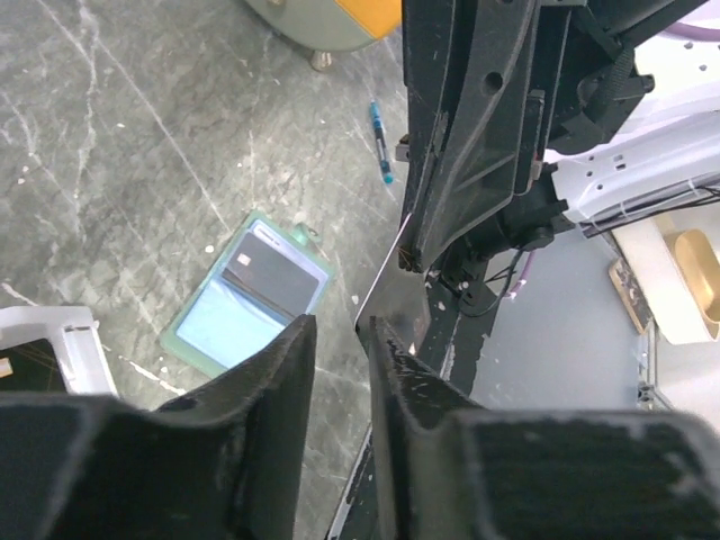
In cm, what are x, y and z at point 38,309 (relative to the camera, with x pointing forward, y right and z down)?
(25.2, -18.5, 2.1)

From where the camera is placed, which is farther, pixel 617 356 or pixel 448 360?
pixel 617 356

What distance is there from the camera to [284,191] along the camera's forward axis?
461mm

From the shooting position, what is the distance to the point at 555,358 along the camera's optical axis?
65.5 cm

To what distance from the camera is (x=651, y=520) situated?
0.032 metres

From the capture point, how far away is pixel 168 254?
37.3 centimetres

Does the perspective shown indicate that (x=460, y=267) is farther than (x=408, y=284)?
Yes

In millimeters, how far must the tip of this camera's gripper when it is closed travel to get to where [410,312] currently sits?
40

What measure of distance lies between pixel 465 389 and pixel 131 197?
407 mm

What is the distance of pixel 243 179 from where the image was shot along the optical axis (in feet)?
1.433

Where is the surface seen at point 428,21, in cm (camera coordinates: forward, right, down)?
(18.2, 2.9, -10.4)

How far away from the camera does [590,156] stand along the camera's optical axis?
0.460 m

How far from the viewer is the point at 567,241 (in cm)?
78.4

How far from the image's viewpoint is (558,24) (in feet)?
0.632

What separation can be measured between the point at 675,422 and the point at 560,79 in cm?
29.3

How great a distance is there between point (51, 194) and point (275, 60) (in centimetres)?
29.1

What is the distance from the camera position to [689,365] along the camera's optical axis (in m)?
0.863

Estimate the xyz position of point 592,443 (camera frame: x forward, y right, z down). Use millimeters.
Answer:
(33, 18, 13)

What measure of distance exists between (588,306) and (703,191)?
241 millimetres

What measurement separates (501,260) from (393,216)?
0.646 feet

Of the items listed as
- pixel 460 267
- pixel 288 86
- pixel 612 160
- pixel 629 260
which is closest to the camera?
pixel 612 160

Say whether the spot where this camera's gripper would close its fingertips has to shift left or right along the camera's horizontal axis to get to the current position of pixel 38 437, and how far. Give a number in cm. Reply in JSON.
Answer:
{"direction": "left", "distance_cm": 2.5}

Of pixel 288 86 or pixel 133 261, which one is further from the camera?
pixel 288 86

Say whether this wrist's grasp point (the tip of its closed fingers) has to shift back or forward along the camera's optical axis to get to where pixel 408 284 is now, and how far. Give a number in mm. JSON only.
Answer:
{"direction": "forward", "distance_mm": 32}

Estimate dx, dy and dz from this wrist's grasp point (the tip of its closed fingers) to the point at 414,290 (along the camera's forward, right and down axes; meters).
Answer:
(0.036, 0.022, -0.011)

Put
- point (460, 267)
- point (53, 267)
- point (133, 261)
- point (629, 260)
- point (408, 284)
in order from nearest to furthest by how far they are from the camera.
point (408, 284) < point (53, 267) < point (133, 261) < point (460, 267) < point (629, 260)

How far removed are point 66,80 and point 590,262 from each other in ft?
2.698
